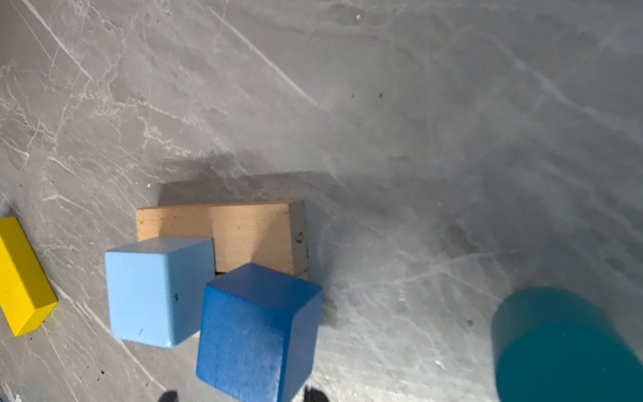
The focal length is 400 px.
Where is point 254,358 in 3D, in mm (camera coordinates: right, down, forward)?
(-20, 43, 116)

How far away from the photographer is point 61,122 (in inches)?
7.75

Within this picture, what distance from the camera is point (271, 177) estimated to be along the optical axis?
158 millimetres

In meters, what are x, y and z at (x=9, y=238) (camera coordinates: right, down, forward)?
(-0.185, 0.021, 0.206)

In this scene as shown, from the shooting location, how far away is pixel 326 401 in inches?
3.57

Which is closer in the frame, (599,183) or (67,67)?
(599,183)

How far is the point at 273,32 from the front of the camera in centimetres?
15.2

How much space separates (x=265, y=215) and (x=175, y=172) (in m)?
0.06

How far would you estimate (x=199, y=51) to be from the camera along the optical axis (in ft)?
0.54

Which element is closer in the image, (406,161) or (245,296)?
(245,296)

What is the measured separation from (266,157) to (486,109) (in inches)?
2.99

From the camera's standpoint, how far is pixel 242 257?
14.8cm

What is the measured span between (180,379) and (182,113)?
11.8 cm

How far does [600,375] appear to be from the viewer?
10.2 cm

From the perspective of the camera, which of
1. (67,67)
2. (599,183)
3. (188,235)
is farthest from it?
(67,67)

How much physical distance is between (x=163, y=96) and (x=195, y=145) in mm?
28

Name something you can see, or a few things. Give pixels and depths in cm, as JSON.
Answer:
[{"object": "dark blue cube", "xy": [255, 335], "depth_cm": 11.5}, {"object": "light blue cube", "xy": [158, 289], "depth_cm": 12.6}]

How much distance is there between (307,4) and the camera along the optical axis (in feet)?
0.48
